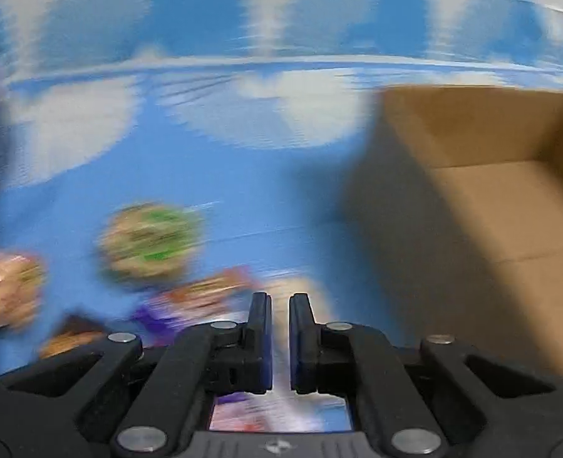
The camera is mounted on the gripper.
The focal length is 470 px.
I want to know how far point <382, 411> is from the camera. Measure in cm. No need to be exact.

Approx. 7 cm

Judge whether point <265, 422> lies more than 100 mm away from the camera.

Yep

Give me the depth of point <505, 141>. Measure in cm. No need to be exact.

Approx. 48 cm

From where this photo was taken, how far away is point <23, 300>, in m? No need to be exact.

Approx. 0.29 m

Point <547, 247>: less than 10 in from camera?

Nope

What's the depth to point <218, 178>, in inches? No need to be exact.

Approx. 18 in

